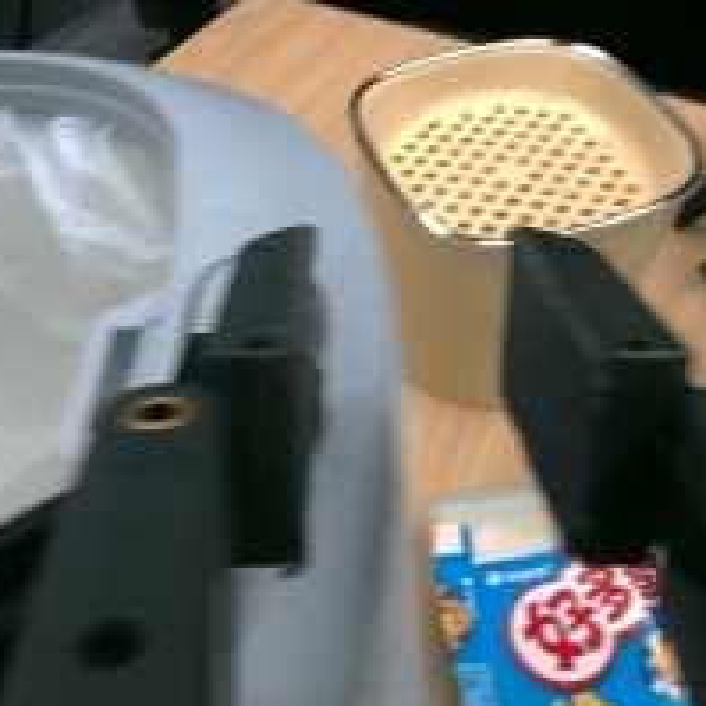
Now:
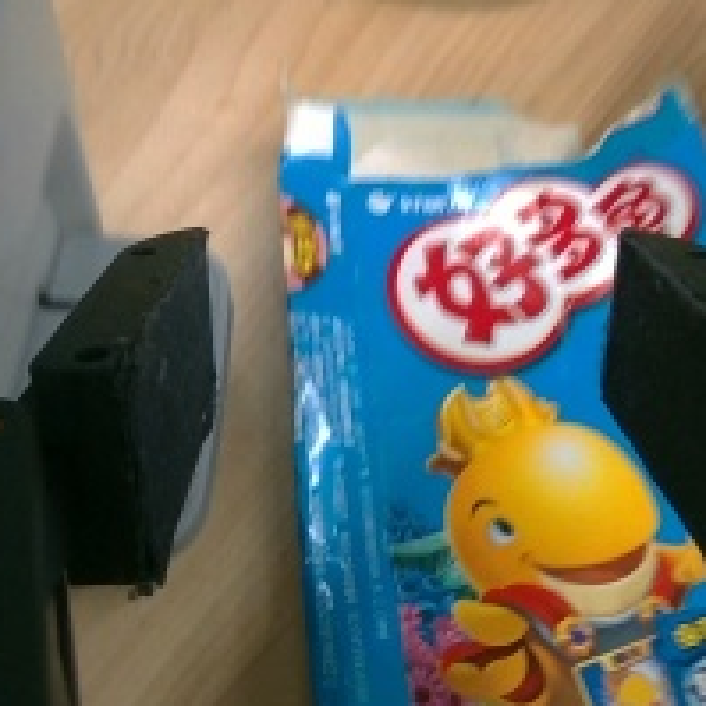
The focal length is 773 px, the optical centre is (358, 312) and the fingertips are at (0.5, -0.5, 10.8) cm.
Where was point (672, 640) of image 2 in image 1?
out of view
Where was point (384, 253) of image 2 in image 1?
[502, 612]
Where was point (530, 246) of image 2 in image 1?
[587, 600]
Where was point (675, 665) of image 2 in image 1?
out of view
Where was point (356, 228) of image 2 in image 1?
[483, 598]
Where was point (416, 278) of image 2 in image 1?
[523, 627]
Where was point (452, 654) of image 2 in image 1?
out of view
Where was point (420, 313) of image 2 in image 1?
[527, 652]
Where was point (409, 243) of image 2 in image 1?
[515, 603]
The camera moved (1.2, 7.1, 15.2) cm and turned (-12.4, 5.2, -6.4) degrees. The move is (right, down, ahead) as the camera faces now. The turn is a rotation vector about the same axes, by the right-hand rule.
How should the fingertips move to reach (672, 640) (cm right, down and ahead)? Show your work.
Same point in image 1: out of view, so can't triangulate
Depth by eye ≈ 14.5 cm
Right of the camera = (x - centre x) × depth / focal length = (672 - 358) × 14.5 / 773 = 5.9 cm
Down from the camera = (y - centre y) × depth / focal length = (640 - 312) × 14.5 / 773 = 6.2 cm
Offset = (right, down, depth) - fingertips = (5.9, 6.2, 14.5) - (0.5, -0.5, 10.8) = (5.4, 6.7, 3.7) cm
Is that point where the fingertips would close? no
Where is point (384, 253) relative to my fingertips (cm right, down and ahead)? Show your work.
Same point in image 1: (502, 612)
Lens distortion: small
Without the rotation = (502, 612) rotated by (12.4, -5.2, 6.4) degrees = (401, 439)
Parallax in y = 439 - 253 = 186 px
Pixels from centre = 439 - 312 = 127 px
Depth = (focal length × move down - pixels from centre × move ahead) / parallax = (773 × 7.1 - 127 × 15.2) / 186 = (5488.3 - 1930.4) / 186 = 3557.9 / 186 = 19.1 cm
Right of the camera = (x - centre x) × depth / focal length = (384 - 358) × 19.1 / 773 = 0.6 cm
Down from the camera = (y - centre y) × depth / focal length = (253 - 312) × 19.1 / 773 = -1.5 cm
Offset = (right, down, depth) - fingertips = (0.6, -1.5, 19.1) - (0.5, -0.5, 10.8) = (0.1, -1.0, 8.3) cm
Is that point where the fingertips would close? no
